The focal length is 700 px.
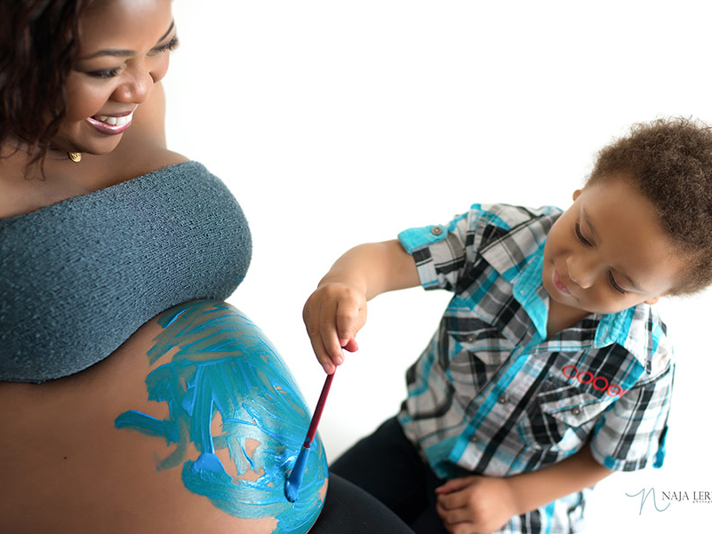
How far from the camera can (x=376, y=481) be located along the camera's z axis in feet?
4.11

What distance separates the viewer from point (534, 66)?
1.64m

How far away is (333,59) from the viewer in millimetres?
1660

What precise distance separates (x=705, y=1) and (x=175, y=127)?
3.97 feet

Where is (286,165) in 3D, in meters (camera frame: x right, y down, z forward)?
(-0.17, -0.24, 1.68)

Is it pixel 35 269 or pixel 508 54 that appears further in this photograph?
pixel 508 54

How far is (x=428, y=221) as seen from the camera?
1730 millimetres

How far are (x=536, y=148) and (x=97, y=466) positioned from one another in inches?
50.7

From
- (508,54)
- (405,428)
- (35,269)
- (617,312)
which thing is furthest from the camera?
(508,54)

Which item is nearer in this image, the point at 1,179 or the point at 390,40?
the point at 1,179

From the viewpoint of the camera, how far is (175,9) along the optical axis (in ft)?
5.12

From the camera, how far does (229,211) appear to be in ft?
2.91

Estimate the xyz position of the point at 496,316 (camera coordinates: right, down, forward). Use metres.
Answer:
(0.22, 0.08, 1.11)

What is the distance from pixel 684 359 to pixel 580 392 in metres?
0.68

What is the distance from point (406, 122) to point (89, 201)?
107cm

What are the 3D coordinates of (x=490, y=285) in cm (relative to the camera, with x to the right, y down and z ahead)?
(21, 3, 110)

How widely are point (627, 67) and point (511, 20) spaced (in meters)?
0.28

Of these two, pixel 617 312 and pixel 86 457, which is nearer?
pixel 86 457

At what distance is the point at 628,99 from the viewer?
1598mm

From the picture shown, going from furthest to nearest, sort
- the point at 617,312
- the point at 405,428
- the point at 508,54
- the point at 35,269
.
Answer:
the point at 508,54, the point at 405,428, the point at 617,312, the point at 35,269

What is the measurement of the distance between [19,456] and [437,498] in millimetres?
710

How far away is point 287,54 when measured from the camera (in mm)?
1638

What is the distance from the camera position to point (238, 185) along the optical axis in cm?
166
